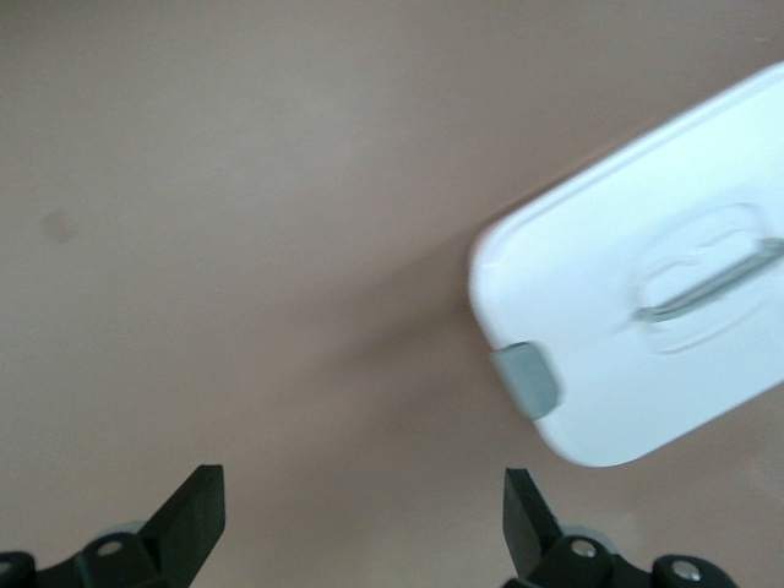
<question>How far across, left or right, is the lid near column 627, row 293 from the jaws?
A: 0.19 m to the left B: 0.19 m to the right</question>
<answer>B</answer>
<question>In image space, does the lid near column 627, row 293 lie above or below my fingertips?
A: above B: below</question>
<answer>A</answer>
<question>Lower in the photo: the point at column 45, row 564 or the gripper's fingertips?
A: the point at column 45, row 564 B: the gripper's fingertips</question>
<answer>A</answer>
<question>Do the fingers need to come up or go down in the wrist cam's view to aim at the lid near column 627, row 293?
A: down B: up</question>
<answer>B</answer>
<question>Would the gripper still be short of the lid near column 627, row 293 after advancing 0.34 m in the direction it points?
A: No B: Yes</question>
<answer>A</answer>
